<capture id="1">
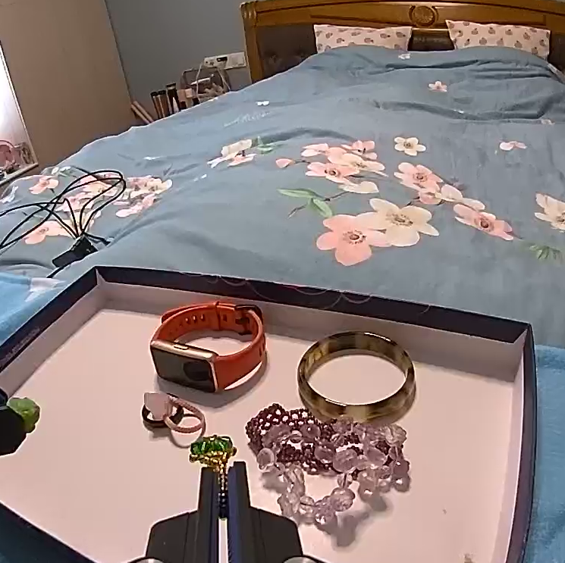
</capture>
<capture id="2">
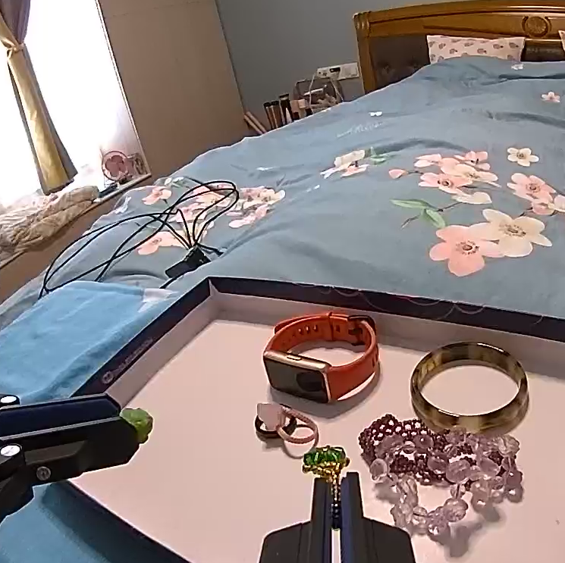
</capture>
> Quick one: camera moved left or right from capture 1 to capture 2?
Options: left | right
left
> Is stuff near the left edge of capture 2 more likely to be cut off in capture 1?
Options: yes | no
yes
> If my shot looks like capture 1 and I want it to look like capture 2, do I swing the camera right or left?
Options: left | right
left
